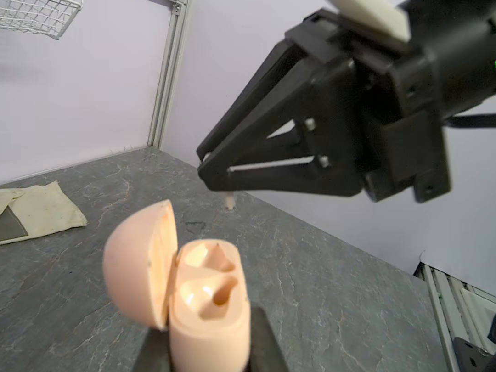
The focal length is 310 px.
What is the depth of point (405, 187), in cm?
13.1
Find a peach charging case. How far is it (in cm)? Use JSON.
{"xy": [171, 287], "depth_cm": 8.0}
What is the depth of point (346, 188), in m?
0.15
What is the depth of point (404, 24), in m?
0.12
